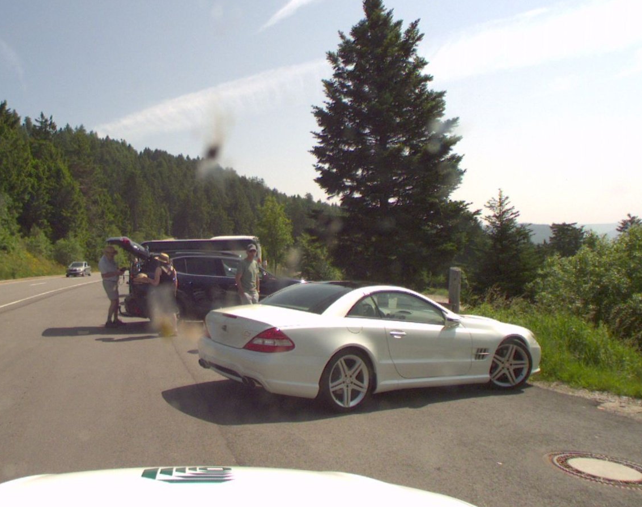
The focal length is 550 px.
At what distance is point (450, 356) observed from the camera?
6.82 metres

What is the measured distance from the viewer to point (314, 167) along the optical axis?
20643mm

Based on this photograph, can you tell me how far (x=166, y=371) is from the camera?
707 cm

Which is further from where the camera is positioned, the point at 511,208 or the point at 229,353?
the point at 511,208

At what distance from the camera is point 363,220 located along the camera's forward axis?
2122cm

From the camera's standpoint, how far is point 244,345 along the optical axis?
5599 mm

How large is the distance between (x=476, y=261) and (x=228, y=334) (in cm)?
2651

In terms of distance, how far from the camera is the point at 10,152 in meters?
53.4

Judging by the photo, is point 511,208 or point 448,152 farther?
point 511,208

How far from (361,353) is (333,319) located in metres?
0.44

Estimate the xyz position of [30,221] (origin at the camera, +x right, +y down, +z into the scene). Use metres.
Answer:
(-39.97, -4.49, 69.06)

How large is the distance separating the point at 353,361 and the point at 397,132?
1575cm

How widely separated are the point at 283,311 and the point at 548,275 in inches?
981

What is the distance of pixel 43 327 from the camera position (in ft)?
35.7

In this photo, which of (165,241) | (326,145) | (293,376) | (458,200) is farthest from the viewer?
(165,241)

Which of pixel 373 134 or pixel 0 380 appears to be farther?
pixel 373 134

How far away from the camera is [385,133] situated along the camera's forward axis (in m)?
20.7

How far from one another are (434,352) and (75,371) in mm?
4430

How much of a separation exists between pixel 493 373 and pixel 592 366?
6.04 ft

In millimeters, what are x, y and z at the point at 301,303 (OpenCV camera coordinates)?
(-243, 504, 5683)

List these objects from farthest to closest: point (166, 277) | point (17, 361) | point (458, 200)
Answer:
point (458, 200)
point (166, 277)
point (17, 361)

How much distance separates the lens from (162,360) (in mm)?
7722

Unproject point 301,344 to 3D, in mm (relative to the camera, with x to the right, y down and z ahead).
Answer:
(-233, 899, 5596)
